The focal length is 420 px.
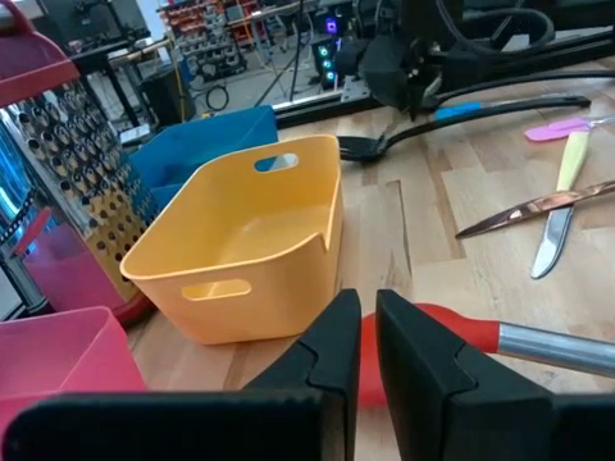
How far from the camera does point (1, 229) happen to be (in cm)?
33.0

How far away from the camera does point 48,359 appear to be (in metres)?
0.322

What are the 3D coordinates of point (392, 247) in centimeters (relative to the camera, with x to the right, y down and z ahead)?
(7.5, 1.5, 36.3)

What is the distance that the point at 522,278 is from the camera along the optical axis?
292mm

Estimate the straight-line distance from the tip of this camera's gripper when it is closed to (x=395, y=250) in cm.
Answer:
25.7

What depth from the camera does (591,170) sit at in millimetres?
370

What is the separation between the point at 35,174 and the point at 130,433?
0.334 metres

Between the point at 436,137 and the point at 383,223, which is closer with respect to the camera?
the point at 383,223

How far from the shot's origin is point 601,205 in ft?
1.069

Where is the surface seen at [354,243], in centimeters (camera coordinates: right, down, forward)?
(4.3, 1.2, 38.1)

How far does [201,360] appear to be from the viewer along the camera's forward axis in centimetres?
31.5

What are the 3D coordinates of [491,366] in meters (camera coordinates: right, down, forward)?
(0.029, 0.022, 0.064)

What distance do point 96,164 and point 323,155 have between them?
0.200 m

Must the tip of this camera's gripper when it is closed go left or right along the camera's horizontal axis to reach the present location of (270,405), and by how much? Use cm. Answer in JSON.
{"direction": "left", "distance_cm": 1.9}

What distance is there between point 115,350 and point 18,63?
9.73 inches

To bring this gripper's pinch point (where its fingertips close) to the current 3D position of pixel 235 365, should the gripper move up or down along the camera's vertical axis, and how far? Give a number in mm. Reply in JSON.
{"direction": "down", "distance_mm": 77}

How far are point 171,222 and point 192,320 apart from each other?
8.4cm

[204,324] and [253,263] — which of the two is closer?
[253,263]

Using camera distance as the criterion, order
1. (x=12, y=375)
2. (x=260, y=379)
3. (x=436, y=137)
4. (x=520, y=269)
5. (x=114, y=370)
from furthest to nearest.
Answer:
(x=436, y=137) → (x=12, y=375) → (x=520, y=269) → (x=114, y=370) → (x=260, y=379)

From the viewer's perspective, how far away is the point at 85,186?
0.342 metres

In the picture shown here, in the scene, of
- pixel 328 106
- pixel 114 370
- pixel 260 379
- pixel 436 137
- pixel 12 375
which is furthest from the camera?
pixel 328 106

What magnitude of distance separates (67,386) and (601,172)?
0.442 m

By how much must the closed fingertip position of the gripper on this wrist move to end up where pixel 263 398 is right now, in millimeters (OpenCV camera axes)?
(-20, -6, -73)

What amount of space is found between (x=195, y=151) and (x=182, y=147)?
0.062 feet

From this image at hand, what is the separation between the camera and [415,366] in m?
0.071

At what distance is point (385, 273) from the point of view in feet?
1.110

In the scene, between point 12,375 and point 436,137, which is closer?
point 12,375
